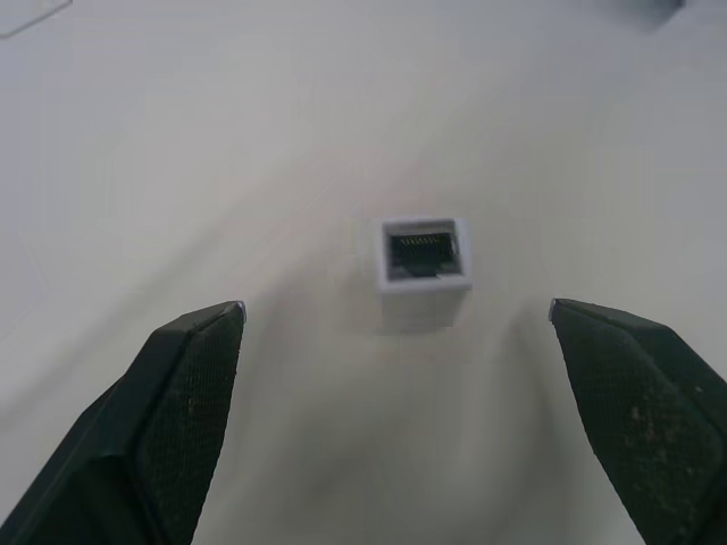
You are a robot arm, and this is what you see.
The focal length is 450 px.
(1) Point to the white coupler. It may not be in the frame, in which case answer "none".
Solution: [422, 256]
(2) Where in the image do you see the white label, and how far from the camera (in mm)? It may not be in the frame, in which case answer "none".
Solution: none
